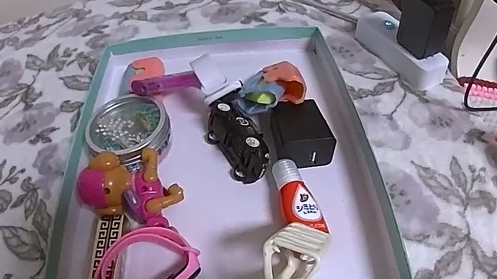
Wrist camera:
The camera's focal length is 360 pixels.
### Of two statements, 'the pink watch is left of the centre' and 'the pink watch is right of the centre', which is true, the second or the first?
the first

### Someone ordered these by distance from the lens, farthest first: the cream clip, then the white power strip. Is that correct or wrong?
wrong

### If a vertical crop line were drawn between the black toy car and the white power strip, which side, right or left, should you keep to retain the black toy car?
left

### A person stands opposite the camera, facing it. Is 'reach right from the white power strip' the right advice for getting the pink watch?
yes

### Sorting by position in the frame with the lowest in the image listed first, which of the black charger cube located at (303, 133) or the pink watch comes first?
the pink watch

